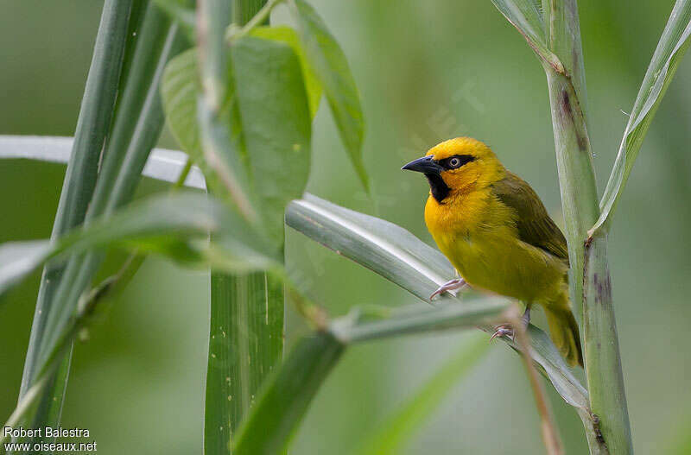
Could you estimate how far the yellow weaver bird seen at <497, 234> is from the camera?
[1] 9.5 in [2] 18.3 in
[2]

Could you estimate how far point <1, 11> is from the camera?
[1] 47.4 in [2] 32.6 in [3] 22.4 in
[3]

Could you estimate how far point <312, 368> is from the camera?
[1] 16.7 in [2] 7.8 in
[2]

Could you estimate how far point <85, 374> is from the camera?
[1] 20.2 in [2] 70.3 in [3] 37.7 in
[1]

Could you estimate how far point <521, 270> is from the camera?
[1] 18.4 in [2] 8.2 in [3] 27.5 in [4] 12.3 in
[1]

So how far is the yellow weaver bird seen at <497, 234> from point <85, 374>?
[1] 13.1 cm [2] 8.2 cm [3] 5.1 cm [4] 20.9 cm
[4]

